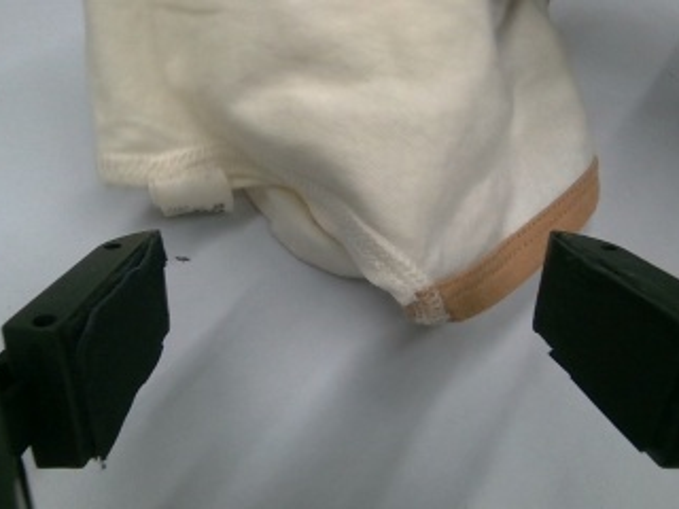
The spot at pixel (x=667, y=26) — depth, in inches? Just the number.
9.6
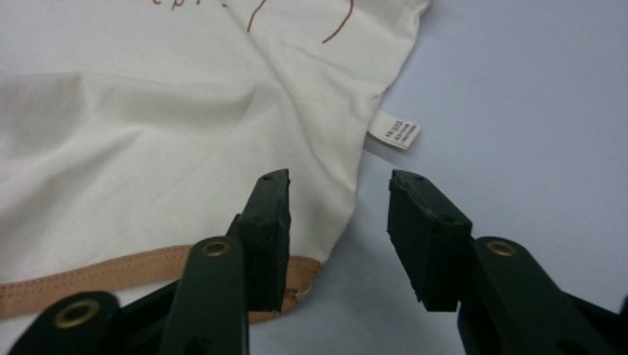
The spot at pixel (x=265, y=36) — depth, in inches? Just the number.
6.9
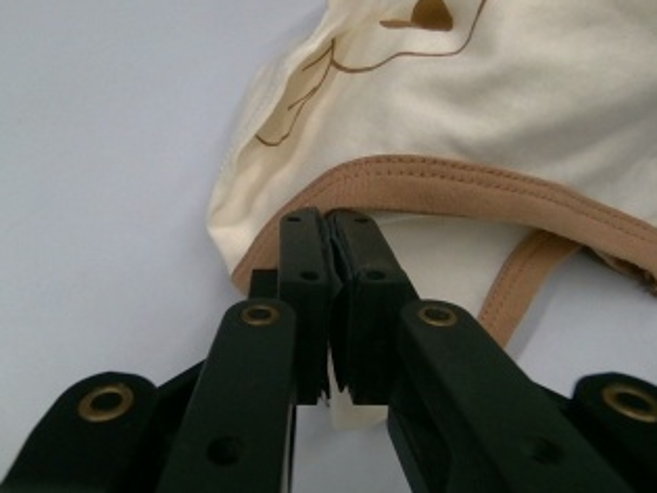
The garment @ (x=520, y=90) — depth, in inches? Just the number.
4.8
